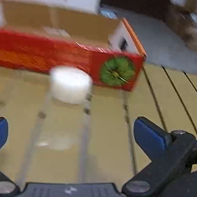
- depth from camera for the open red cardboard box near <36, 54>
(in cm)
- 37.8 cm
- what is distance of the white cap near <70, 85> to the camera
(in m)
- 0.335 m
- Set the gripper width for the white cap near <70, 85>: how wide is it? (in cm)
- 6.4 cm
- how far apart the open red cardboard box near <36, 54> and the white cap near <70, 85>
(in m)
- 0.085 m
